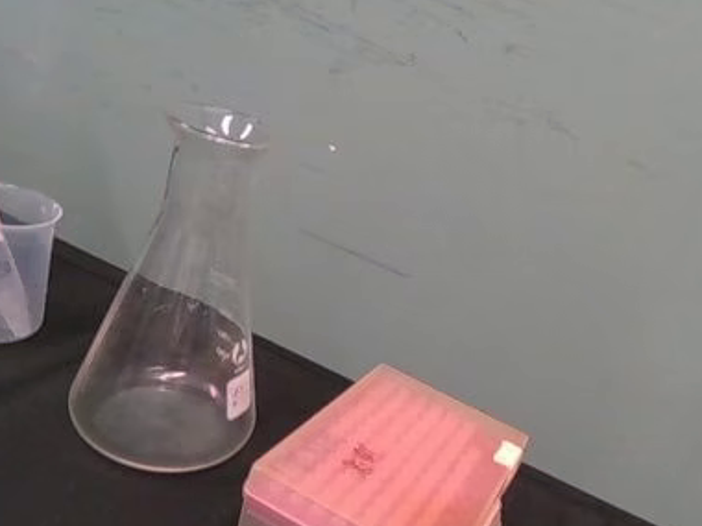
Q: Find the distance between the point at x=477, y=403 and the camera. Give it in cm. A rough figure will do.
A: 69
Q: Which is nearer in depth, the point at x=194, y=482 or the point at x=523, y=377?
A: point at x=194, y=482
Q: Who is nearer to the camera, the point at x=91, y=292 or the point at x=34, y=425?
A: point at x=34, y=425
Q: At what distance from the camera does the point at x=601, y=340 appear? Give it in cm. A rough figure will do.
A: 62
